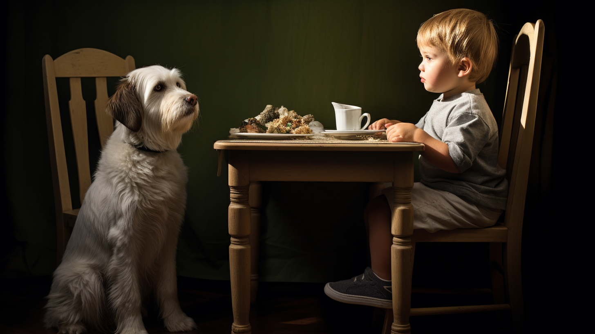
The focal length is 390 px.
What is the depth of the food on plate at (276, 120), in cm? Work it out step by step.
Edges: (245, 119), (312, 120)
Physical size ≈ 26.5 cm
Size in the image = √((312 - 245)² + (120 - 119)²) = 67 px
Distance = focal length · physical size / size in the image = 390 · 26.5 / 67 = 154.3 cm
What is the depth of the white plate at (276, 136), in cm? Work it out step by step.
Edges: (229, 135), (311, 136)
Physical size ≈ 27.3 cm
Size in the image = √((311 - 229)² + (136 - 135)²) = 82 px
Distance = focal length · physical size / size in the image = 390 · 27.3 / 82 = 129.8 cm
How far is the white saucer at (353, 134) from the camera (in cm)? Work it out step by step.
Edges: (321, 133), (385, 133)
Physical size ≈ 22.7 cm
Size in the image = 385 - 321 = 64 px
Distance = focal length · physical size / size in the image = 390 · 22.7 / 64 = 138.3 cm
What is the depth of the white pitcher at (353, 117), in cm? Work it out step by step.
Edges: (335, 116), (370, 116)
Physical size ≈ 13.7 cm
Size in the image = 370 - 335 = 35 px
Distance = focal length · physical size / size in the image = 390 · 13.7 / 35 = 152.7 cm
